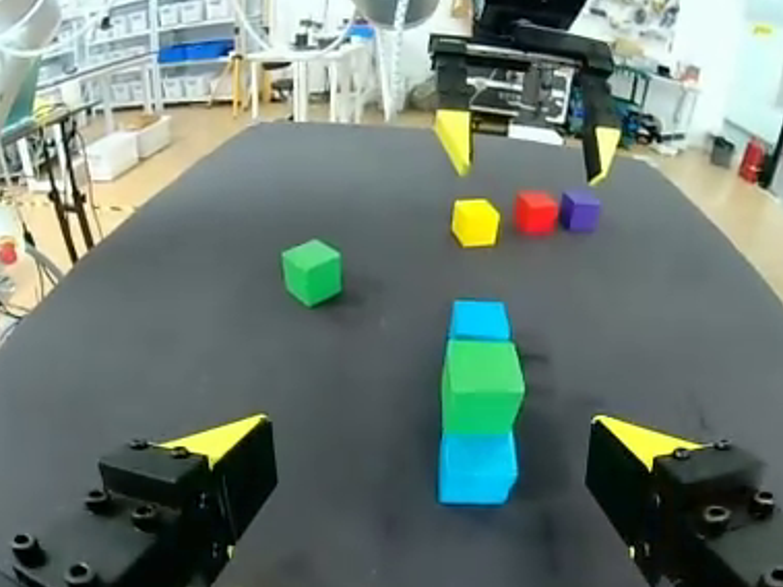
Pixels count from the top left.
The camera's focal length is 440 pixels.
Q: If you counted objects on each side of the photo's vertical midline, which side's count, left or right, would leave out the purple cube near x=579, y=211?
A: left
Q: Does the yellow cube near x=472, y=213 fail to be farther from the lens than the green cube near x=482, y=368?
A: no
Q: The purple cube near x=579, y=211 would end up on which side, left or right, if the picture were turned through 180°?
A: left
